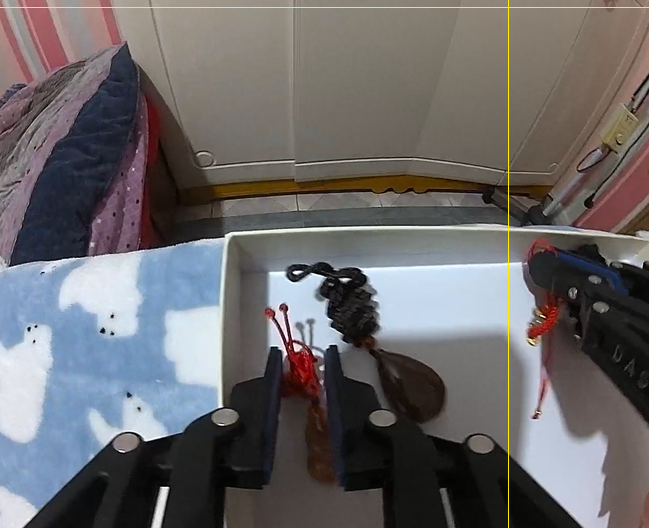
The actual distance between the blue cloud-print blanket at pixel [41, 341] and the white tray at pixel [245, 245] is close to 13.1 cm.
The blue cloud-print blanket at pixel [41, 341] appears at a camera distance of 12.1 cm.
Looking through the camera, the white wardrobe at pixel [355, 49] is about 66.8 cm away.
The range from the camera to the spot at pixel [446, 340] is 14.8 cm.
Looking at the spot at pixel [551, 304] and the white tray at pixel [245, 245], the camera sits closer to the white tray at pixel [245, 245].
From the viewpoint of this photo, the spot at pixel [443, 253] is 15.5 cm away.
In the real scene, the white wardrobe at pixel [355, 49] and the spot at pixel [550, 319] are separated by 76.5 cm, point to point.
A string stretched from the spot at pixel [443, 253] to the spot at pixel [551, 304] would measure 7.6 cm.
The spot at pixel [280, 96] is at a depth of 77.0 cm.
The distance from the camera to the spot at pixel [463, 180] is 116.4 cm.
